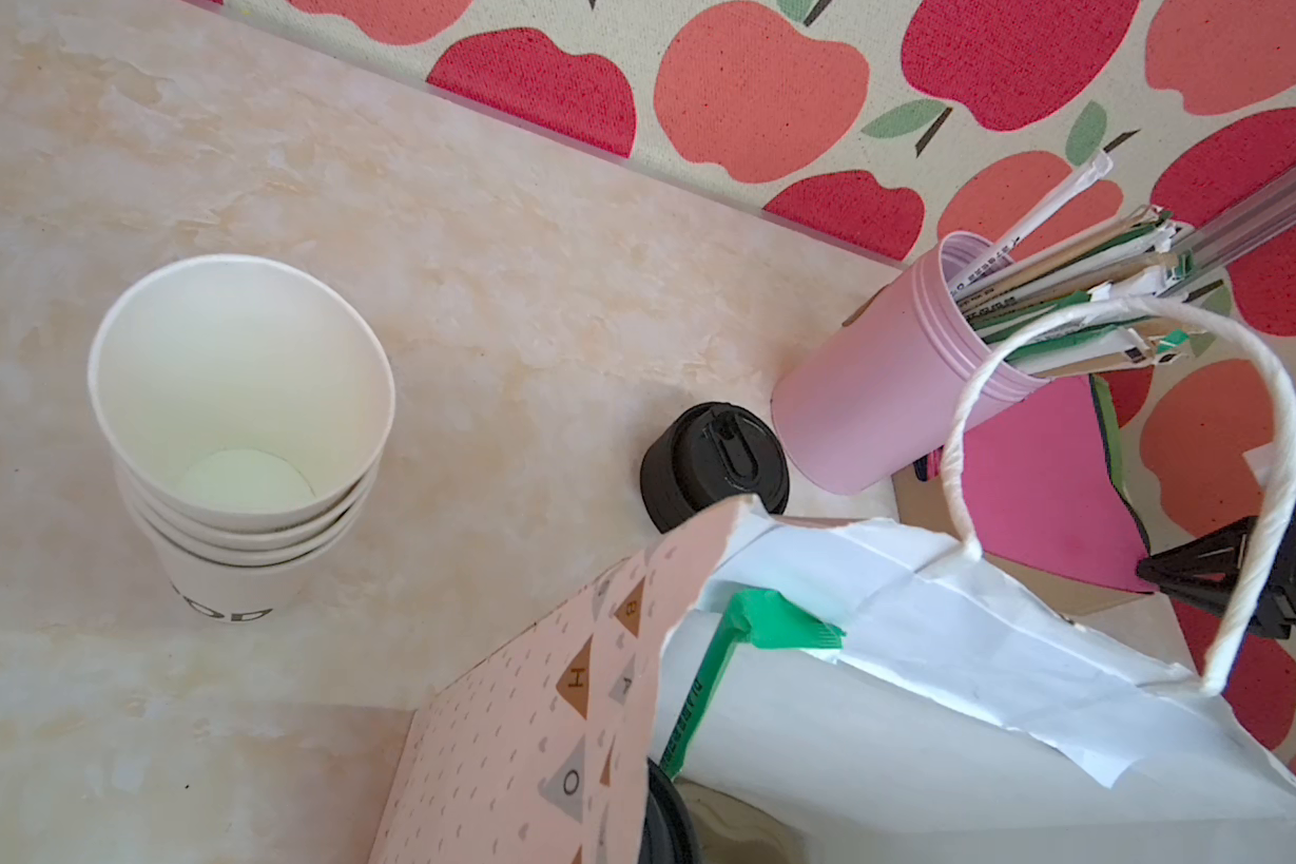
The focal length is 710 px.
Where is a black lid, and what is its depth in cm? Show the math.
Position in the image: (715, 457)
Edge pixels: (641, 475), (781, 451)
Size in pixels = √((781 - 641)² + (475 - 451)²) = 142 px
Physical size ≈ 8.9 cm
Distance = focal length · physical size / size in pixels = 710 · 8.9 / 142 = 44.5 cm
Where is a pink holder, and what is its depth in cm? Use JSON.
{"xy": [863, 408], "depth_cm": 47.1}
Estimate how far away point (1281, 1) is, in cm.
55.1
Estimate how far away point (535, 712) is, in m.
0.183
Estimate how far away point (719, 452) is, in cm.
43.7
